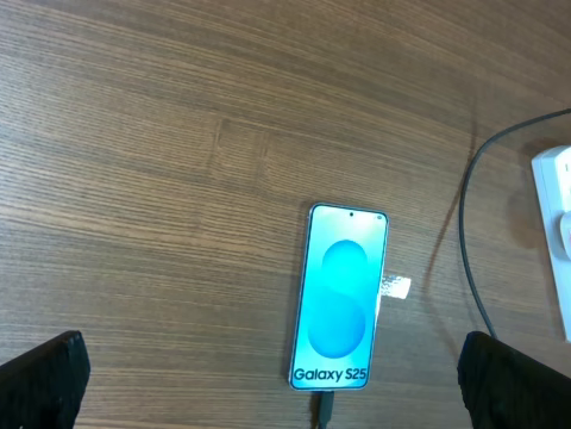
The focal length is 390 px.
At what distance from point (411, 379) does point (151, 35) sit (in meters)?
0.350

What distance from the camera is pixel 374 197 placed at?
1.075ft

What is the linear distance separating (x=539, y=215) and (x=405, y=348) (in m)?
0.201

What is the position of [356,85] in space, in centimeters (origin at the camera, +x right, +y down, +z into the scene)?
(5.8, -10.7, 32.0)

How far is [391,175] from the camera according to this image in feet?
1.094

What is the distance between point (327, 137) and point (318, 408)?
220mm

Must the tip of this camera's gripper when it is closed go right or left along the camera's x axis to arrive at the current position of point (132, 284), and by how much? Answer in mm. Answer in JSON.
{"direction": "left", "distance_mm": 102}

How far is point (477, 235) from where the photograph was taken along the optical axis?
36.8 centimetres

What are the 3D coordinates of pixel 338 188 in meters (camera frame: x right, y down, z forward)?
(0.043, -0.021, 0.316)

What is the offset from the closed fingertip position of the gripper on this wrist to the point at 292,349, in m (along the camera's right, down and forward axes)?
(0.008, 0.073, 0.209)

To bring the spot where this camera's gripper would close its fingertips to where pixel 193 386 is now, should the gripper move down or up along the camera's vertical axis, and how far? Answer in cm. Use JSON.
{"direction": "down", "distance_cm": 9.1}

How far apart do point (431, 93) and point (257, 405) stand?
0.302m

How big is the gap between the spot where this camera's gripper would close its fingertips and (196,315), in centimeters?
19.7

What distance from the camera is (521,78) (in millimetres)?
384

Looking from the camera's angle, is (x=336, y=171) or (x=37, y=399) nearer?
(x=37, y=399)

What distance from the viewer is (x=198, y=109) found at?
276 mm

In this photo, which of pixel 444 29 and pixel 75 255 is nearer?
pixel 75 255

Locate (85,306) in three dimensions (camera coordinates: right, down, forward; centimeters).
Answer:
(-13.4, 6.1, 25.3)

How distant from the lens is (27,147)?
0.786 ft

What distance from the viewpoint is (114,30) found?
0.256 metres

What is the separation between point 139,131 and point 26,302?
0.132m

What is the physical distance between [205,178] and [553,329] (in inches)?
15.47

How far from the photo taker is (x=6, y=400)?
6.6 centimetres

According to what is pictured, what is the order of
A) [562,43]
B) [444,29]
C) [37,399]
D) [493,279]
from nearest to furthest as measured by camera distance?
[37,399], [444,29], [493,279], [562,43]

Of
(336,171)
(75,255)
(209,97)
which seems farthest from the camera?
(336,171)

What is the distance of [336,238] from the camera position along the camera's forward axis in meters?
0.307

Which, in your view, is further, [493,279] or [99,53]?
[493,279]
